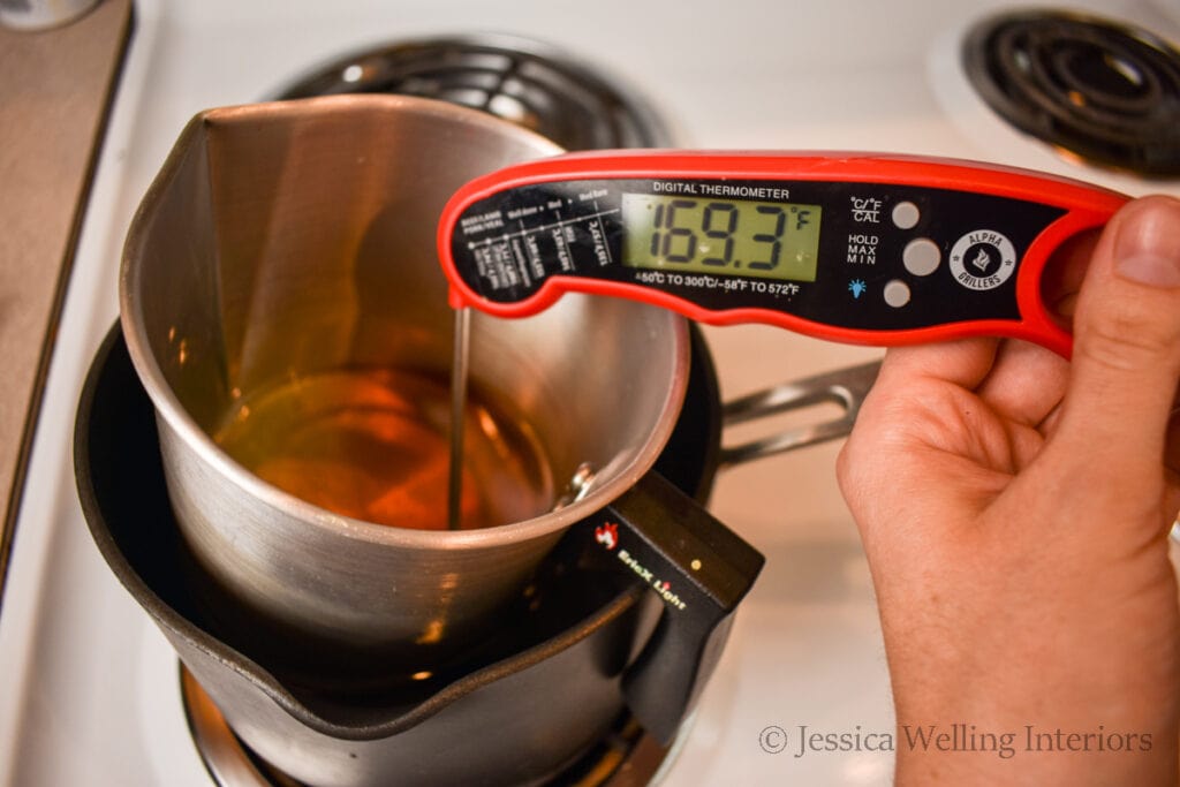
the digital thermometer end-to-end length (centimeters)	15.4
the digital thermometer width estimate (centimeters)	4.0
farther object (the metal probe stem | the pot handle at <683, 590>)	metal probe stem
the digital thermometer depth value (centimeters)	37.4
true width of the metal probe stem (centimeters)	0.3
